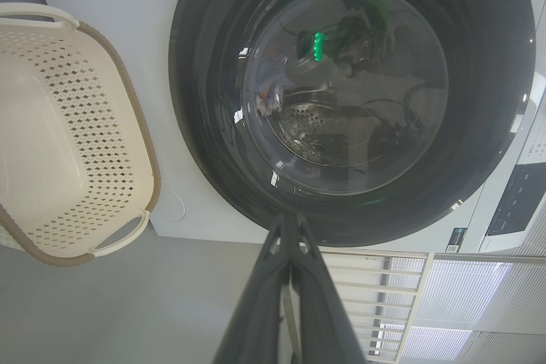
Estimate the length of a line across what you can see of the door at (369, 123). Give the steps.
Actual size ≈ 43.8 cm
Opposite edges: (179, 123), (511, 123)
Size in pixels = 511 - 179 = 332 px
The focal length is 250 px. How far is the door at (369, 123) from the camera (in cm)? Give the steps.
Distance = focal length × actual size / size in pixels = 250 × 43.8 / 332 = 33.0 cm
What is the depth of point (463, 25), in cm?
26.2
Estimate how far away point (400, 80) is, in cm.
32.4
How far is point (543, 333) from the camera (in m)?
0.752
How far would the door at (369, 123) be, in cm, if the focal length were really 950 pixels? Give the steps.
Distance = focal length × actual size / size in pixels = 950 × 43.8 / 332 = 125.3 cm
